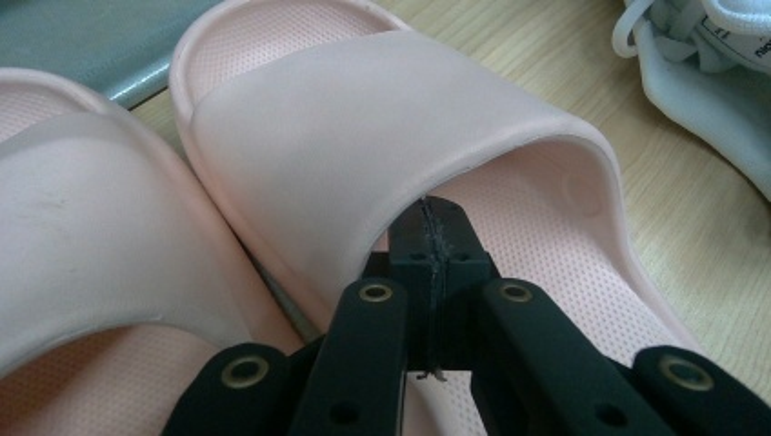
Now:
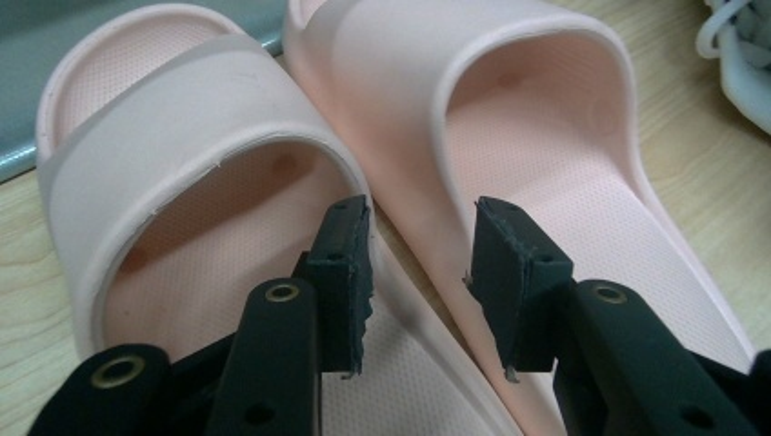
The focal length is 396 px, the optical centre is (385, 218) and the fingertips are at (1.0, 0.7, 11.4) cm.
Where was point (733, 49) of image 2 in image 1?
[650, 47]
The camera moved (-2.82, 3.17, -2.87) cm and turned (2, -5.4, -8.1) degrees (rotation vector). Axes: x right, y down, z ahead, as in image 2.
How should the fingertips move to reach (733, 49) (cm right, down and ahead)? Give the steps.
Match in image 1: (650, 47)
Lens distortion: small
Without the rotation = (650, 47) rotated by (-2, 5.4, 8.1) degrees = (726, 95)
Disparity in y = 95 − 49 = 46 px
Pixels from centre = 95 − 218 = -123 px
Depth = (focal length × move down − pixels from centre × move ahead) ÷ disparity = (396 × 3.17 − (-123) × (-2.87)) ÷ 46 = (1255.32 − 353.01) ÷ 46 = 902.31 ÷ 46 = 19.6 cm
Right of the camera ≈ 17.4 cm
Down from the camera ≈ -8.5 cm
From the fingertips = (right, down, depth) − fingertips = (17.4, -8.5, 19.6) − (1.0, 0.7, 11.4) = (16.4, -9.2, 8.2) cm
Is that point where the fingertips would close? no
